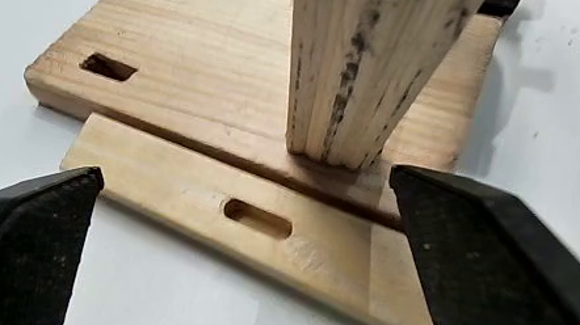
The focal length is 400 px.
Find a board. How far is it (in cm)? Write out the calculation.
Pixel: (345, 262)
Opposite edges: (250, 268), (288, 190)
Span in the image = √((288 − 250)² + (268 − 190)²) = 87 px
Physical span ≈ 3.3 cm
Depth = focal length × physical span / span in the image = 400 × 3.3 / 87 = 15.2 cm
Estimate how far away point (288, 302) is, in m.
0.149
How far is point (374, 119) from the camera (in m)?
0.123
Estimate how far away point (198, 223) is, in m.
0.157
